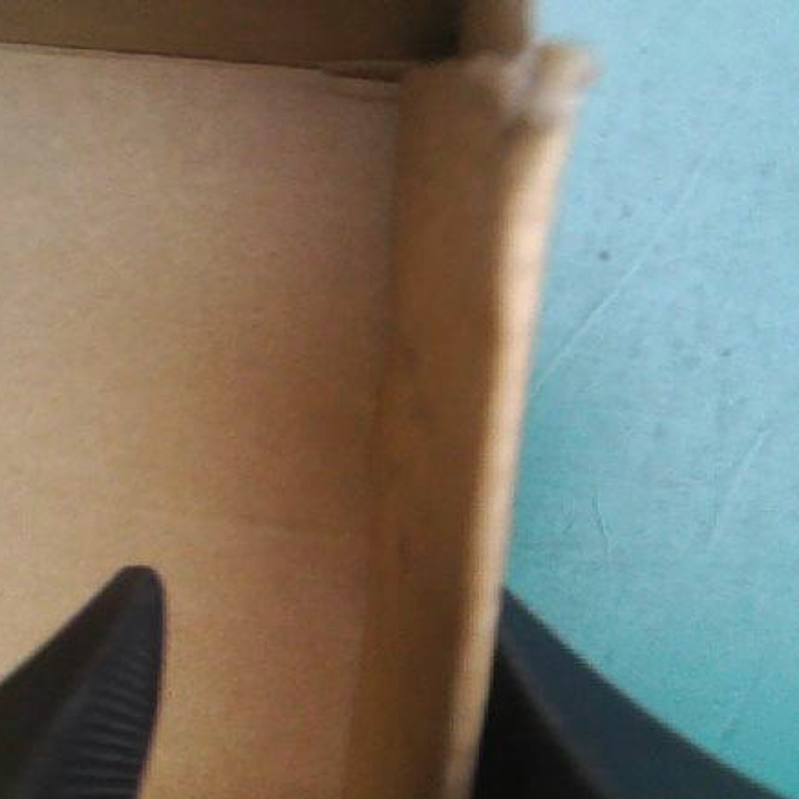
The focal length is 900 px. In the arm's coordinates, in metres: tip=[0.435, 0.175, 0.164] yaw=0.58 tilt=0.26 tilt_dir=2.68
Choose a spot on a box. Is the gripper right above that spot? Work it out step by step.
Box: at (95, 287)
Going straight down, the gripper lands at: (344, 501)
Error right in the picture ≈ -0.053 m
Error up in the picture ≈ 0.045 m
Picture right, in the arm's axes = (cos(yaw), sin(yaw)) = (cos(0.58), sin(0.58)) = (0.836, 0.548)
Picture up, in the arm's axes = (-sin(yaw), cos(yaw)) = (-0.548, 0.836)
Move = error right · picture right + error up · picture up = -0.053 · (0.836, 0.548) + 0.045 · (-0.548, 0.836) = (-0.069, 0.009) m
Goal = tip + move = (0.435, 0.175) + (-0.069, 0.009) = (0.366, 0.184) m
Distance to move = √((-0.069)² + 0.009²) = 0.070 m
Lined up (within 0.02 m)? 0.070 ≥ 0.02, so no
